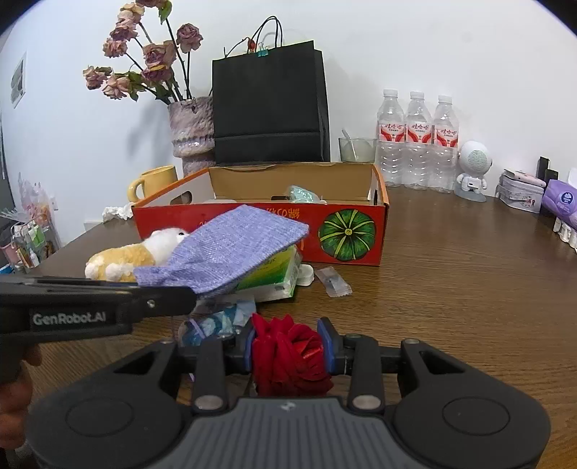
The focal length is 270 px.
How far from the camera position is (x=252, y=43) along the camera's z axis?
46.6cm

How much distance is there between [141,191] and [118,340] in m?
0.55

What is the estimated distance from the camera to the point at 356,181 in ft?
1.50

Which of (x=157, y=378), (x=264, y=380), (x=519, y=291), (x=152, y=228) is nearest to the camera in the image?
(x=157, y=378)

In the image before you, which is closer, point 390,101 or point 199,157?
point 390,101

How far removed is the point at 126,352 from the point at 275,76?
0.55 m

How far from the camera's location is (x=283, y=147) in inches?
21.13

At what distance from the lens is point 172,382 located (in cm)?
7.1

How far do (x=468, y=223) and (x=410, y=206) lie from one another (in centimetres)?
11.6

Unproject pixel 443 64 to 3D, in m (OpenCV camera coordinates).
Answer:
(0.354, -0.450, 0.415)

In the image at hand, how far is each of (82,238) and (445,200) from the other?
77.9 cm

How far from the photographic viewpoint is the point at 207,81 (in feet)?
1.99

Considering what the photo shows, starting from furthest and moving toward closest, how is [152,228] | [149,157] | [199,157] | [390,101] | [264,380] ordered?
[149,157] > [199,157] > [390,101] > [152,228] > [264,380]

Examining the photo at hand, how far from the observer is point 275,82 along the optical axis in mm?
474

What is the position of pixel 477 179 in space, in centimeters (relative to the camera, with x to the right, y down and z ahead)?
(42.8, -18.4, 48.0)

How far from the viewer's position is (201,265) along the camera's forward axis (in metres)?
0.19

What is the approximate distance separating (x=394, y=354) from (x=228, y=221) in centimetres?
18.0

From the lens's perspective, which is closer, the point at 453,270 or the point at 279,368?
the point at 279,368

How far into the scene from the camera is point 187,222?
31.1cm

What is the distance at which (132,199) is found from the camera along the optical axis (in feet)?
1.79

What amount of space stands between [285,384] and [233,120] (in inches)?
22.97

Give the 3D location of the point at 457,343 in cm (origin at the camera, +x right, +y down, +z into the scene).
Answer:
(13.6, 6.8, 17.9)

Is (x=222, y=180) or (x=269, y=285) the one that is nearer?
(x=269, y=285)
